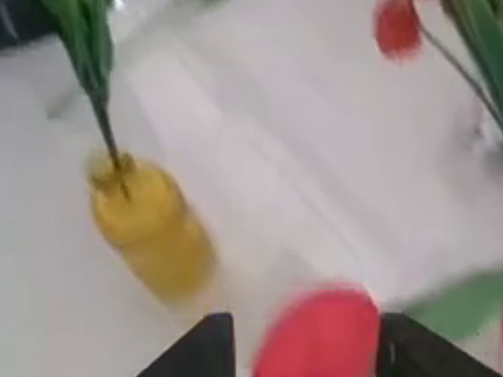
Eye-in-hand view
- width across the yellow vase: 0.06 m
